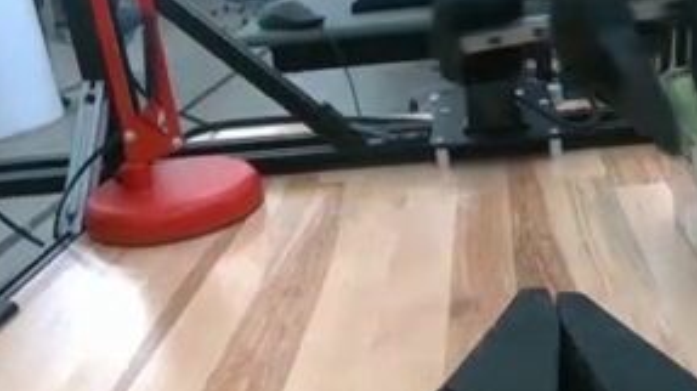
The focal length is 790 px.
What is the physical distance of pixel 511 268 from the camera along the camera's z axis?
527 millimetres

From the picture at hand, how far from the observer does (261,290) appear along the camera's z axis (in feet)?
1.828

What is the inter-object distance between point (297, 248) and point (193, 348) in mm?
138

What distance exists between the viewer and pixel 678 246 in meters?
0.515

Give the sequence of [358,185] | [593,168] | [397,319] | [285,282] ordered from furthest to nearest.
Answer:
[358,185], [593,168], [285,282], [397,319]

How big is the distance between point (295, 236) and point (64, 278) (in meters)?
0.171

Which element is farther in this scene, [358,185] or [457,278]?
[358,185]

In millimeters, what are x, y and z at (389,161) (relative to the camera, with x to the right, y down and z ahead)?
(43, -33, 777)

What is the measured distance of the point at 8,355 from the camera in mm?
530

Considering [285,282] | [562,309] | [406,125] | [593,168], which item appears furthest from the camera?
[406,125]

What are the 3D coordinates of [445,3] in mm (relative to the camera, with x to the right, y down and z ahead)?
(41, -81, 330)

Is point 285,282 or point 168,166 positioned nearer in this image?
point 285,282

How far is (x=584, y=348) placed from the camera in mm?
82

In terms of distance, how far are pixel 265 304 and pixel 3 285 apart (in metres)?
0.221

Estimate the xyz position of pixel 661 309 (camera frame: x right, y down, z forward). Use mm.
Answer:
(185, 68, 446)

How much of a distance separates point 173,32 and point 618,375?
93.5cm

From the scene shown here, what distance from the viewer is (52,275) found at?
2.088ft

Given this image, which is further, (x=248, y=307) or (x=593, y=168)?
(x=593, y=168)

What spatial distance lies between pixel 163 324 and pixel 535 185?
1.048 ft

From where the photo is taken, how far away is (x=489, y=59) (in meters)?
0.365

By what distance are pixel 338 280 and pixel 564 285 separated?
0.156 meters

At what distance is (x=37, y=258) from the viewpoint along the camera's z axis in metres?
0.680

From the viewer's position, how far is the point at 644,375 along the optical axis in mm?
73
